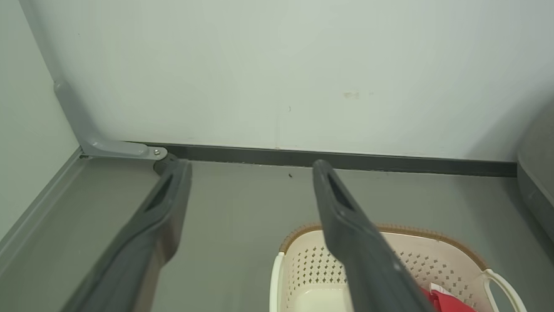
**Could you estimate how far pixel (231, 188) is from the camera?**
73 centimeters, roughly.

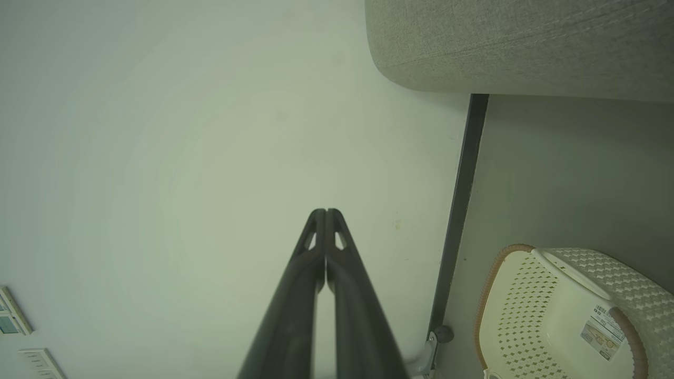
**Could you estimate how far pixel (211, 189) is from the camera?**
61 centimeters, roughly.

